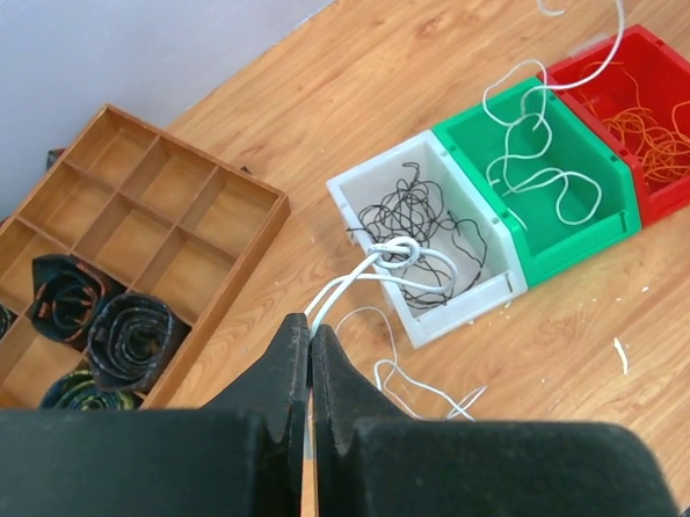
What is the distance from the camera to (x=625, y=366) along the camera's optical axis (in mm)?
462

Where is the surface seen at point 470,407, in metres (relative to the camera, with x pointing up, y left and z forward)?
(-0.138, -0.115, 0.467)

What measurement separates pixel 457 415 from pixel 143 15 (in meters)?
0.556

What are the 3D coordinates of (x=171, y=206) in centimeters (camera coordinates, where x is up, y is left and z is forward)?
(6.2, 20.9, 58.9)

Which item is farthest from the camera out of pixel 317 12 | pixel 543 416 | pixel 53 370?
pixel 317 12

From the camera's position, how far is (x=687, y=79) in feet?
1.638

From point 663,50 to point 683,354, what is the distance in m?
0.294

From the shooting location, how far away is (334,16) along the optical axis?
0.727 metres

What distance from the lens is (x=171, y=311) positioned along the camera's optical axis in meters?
0.471

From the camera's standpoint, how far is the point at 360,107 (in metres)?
0.645

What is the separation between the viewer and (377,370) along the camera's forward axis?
49.5 centimetres

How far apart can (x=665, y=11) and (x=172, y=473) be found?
30.88 inches

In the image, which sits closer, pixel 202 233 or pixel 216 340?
pixel 216 340

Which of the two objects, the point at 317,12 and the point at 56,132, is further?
the point at 317,12

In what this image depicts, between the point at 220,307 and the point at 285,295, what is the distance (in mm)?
71

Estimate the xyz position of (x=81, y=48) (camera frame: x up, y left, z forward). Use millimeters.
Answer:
(238, 298, 548)

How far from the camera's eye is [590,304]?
491mm

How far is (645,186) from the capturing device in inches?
18.44

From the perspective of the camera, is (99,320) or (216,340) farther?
(216,340)

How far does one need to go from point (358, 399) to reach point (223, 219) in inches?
20.58

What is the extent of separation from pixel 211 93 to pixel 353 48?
20.7 cm

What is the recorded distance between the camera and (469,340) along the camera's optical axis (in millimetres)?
494

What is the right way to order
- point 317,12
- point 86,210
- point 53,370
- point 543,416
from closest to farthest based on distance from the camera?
point 543,416, point 53,370, point 86,210, point 317,12
